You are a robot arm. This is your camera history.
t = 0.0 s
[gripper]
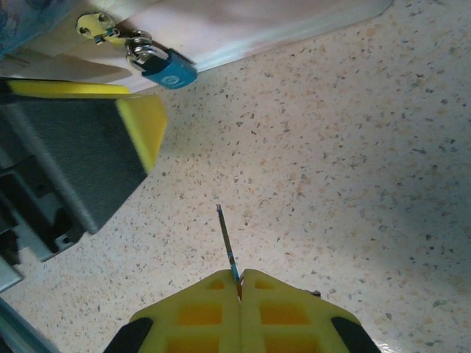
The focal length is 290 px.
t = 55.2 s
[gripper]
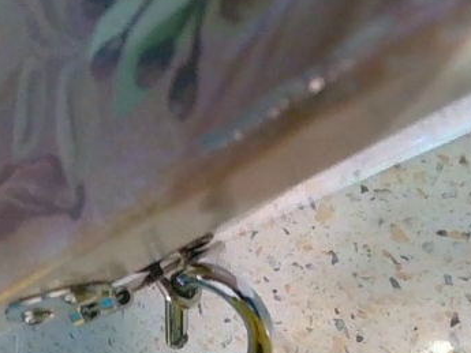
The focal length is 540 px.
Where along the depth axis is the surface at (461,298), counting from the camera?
about 11.2 cm

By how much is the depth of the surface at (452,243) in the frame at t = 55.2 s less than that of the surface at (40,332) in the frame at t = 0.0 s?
18.6 cm

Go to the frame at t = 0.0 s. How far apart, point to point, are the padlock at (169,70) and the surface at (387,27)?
about 11.4 cm

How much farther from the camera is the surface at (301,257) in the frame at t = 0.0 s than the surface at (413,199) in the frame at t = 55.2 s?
3.7 cm

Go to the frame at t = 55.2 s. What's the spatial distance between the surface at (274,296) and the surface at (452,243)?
about 5.5 cm

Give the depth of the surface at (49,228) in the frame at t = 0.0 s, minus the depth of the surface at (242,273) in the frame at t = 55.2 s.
-4.1 cm

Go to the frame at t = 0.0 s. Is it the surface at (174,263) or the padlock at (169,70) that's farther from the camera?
the surface at (174,263)

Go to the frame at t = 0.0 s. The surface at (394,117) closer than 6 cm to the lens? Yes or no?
no

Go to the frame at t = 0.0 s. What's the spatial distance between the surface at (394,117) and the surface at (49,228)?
about 15.9 cm

